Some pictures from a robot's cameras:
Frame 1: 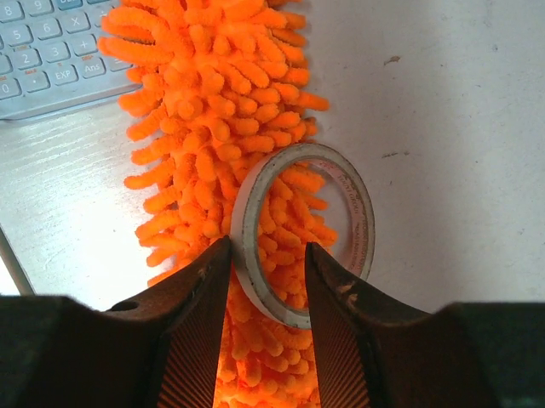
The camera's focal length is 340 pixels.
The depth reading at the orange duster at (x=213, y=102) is 146 millimetres.
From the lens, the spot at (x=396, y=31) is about 198 millimetres away.
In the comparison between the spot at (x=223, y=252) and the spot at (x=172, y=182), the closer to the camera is the spot at (x=223, y=252).
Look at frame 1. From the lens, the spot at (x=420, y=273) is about 213 millimetres away.
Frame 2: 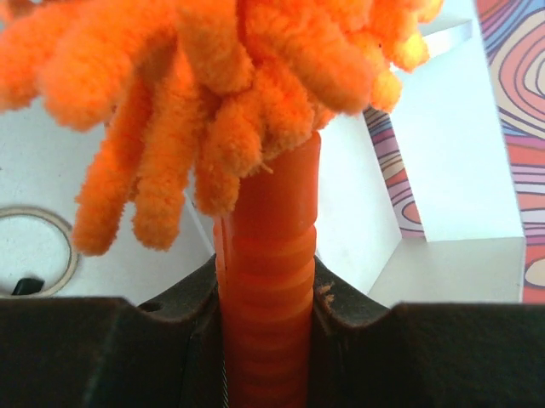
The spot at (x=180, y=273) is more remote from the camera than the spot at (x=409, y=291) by 157 millimetres.
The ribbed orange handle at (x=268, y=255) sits 69 millimetres from the camera.
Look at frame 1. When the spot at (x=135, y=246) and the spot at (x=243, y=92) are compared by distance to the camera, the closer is the spot at (x=243, y=92).
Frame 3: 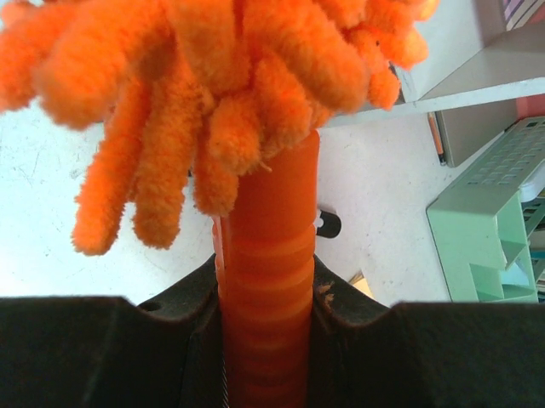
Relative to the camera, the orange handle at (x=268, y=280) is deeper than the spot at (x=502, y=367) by 47 millimetres.
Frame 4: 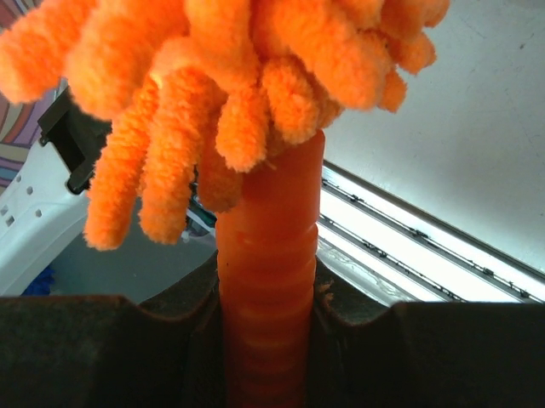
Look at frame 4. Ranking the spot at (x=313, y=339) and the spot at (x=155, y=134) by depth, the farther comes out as the spot at (x=313, y=339).
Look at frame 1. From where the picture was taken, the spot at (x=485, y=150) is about 214 millimetres away.
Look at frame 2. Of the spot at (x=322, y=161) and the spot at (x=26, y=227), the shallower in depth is the spot at (x=322, y=161).
